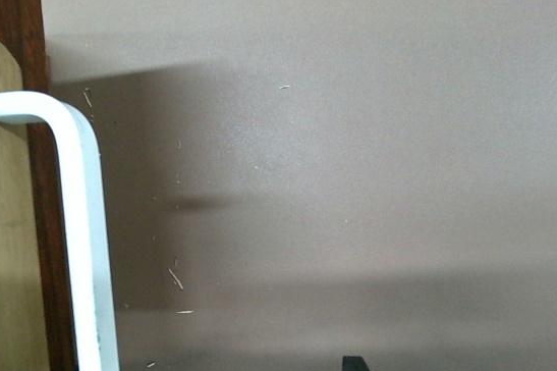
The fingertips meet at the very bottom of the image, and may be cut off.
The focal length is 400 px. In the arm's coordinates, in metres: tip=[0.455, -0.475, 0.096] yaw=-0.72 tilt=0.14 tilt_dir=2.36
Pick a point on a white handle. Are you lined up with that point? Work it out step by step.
White handle: at (16, 108)
Going straight down, the gripper lands at: (259, 294)
Gap right in the image ≈ -0.059 m
Gap up in the image ≈ 0.101 m
Image right, in the arm's axes = (cos(yaw), sin(yaw)) = (cos(-0.72), sin(-0.72)) = (0.752, -0.659)
Image up, in the arm's axes = (-sin(yaw), cos(yaw)) = (0.659, 0.752)
Move = gap right × image right + gap up × image up = -0.059 × (0.752, -0.659) + 0.101 × (0.659, 0.752) = (0.022, 0.115) m
Goal = tip + move = (0.455, -0.475) + (0.022, 0.115) = (0.477, -0.360) m
Length of the move = √(0.022² + 0.115²) = 0.117 m
Lined up (within 0.02 m)? 0.117 ≥ 0.02, so no
